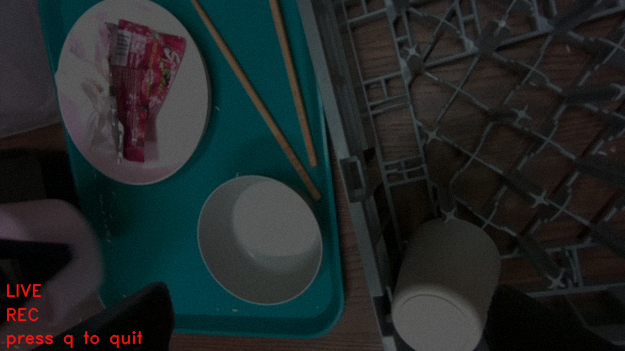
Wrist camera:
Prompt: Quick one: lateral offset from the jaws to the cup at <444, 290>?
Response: Roughly 6.9cm to the right.

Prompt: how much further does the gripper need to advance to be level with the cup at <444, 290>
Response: Close to 9.7cm.

